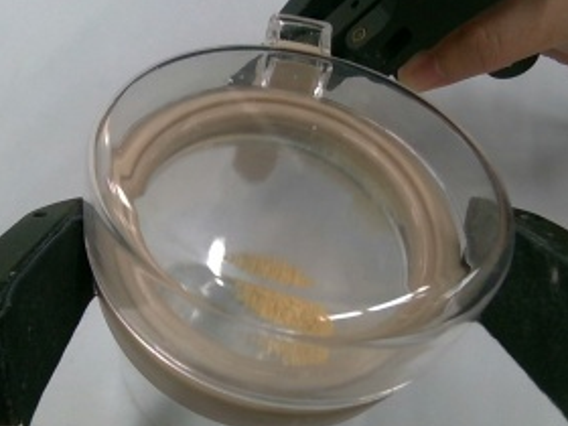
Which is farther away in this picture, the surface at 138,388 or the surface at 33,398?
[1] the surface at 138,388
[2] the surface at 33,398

1

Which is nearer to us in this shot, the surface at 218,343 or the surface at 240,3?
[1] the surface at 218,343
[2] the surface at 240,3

1

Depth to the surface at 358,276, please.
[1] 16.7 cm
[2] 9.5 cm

2

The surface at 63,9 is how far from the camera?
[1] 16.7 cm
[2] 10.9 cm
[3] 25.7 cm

3

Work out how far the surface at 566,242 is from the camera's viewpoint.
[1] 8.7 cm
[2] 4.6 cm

1

